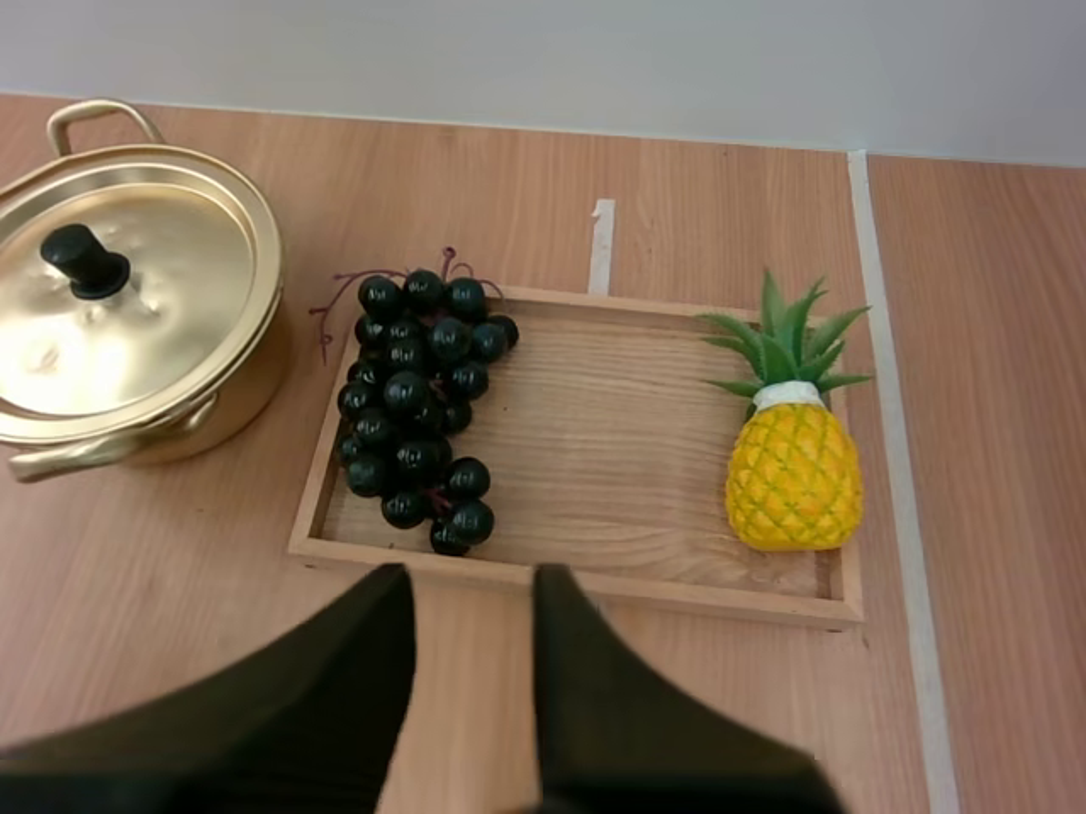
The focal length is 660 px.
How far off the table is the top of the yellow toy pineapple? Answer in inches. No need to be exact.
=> 3 inches.
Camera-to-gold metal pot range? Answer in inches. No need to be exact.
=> 12 inches.
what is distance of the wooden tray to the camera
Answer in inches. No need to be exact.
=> 14 inches.
